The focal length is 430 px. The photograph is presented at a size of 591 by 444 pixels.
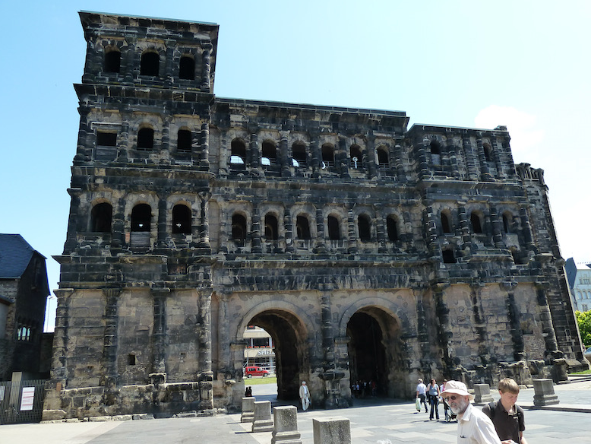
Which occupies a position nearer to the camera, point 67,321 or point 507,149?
point 67,321

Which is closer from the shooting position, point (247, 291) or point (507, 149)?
point (247, 291)

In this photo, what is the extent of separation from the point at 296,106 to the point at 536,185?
66.1ft

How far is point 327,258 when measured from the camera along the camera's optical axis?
959 inches

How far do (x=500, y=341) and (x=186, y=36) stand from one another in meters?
26.5

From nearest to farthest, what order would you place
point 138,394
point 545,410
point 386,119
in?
point 545,410 < point 138,394 < point 386,119

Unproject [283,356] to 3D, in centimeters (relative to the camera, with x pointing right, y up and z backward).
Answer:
(-78, -892, -2823)

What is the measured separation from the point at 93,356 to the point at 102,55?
1677cm

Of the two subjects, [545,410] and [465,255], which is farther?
[465,255]

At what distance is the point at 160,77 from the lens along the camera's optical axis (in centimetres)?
2530

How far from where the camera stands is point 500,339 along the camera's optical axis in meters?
25.5

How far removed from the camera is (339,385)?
22513 millimetres

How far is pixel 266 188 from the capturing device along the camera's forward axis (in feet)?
81.8

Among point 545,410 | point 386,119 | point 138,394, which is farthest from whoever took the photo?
point 386,119

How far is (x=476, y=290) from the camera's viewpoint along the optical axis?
2587 cm

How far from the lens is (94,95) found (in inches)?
939

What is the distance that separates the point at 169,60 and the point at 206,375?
715 inches

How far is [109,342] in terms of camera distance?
20229 mm

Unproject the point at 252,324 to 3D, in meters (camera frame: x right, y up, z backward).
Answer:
(-2.81, -6.68, -27.90)

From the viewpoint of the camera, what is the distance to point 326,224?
2545 centimetres

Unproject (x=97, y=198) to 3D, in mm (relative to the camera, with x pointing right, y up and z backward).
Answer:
(-10390, 1215, -22370)

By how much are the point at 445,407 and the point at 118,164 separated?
19.4m

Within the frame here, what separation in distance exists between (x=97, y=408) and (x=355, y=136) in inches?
823
